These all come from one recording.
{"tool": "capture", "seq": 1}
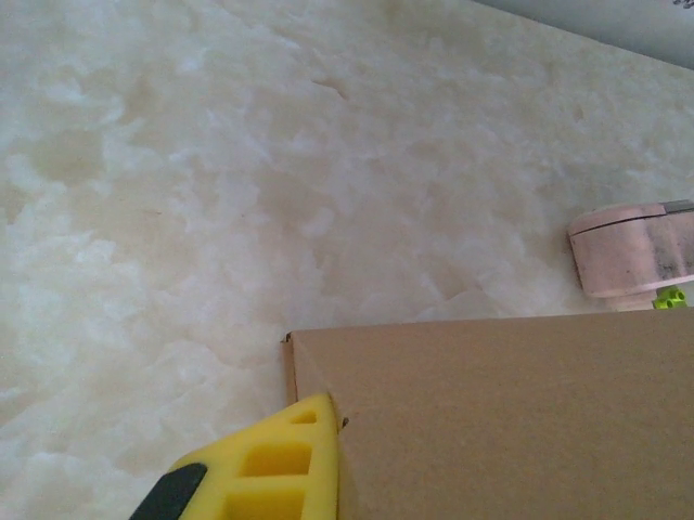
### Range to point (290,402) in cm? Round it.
26 cm

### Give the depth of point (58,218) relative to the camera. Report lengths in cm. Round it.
24 cm

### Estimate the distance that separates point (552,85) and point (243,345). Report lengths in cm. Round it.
34 cm

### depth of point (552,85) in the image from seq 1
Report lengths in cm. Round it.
37 cm

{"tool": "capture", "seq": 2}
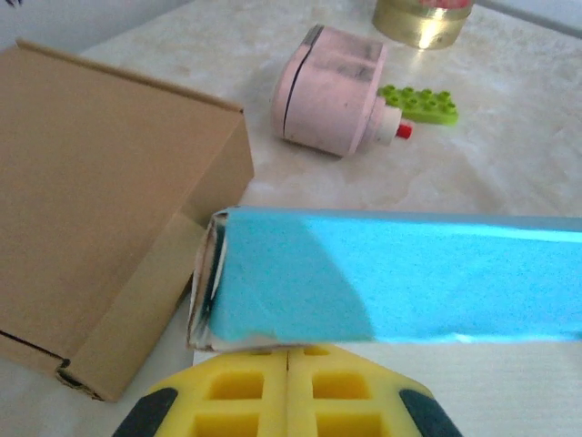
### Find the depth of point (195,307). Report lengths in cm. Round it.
7 cm

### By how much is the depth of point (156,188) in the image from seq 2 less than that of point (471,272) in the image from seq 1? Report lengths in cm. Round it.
15 cm

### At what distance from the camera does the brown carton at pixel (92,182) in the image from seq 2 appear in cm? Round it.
16 cm

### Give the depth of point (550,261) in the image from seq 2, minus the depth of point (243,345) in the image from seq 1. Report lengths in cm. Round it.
-18 cm

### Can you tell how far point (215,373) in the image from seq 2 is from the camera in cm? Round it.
7 cm

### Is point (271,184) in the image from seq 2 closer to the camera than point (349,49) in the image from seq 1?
Yes

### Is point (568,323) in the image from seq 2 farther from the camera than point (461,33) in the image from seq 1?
No

